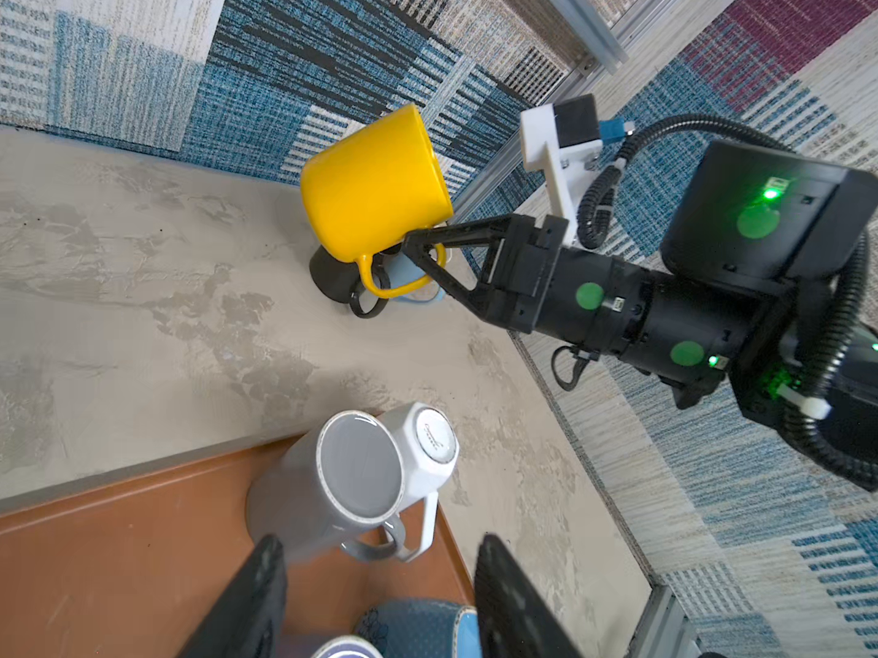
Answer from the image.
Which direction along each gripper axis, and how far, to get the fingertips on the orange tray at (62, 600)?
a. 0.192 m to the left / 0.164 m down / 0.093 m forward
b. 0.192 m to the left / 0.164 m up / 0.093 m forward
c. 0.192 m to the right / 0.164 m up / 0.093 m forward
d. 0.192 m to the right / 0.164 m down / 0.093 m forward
a

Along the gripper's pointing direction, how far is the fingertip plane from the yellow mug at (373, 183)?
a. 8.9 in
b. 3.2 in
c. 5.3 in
a

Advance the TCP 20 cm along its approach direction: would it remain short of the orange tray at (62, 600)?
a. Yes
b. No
b

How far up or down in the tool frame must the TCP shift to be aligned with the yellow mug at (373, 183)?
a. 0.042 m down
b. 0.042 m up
b

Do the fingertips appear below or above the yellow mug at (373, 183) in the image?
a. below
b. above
a

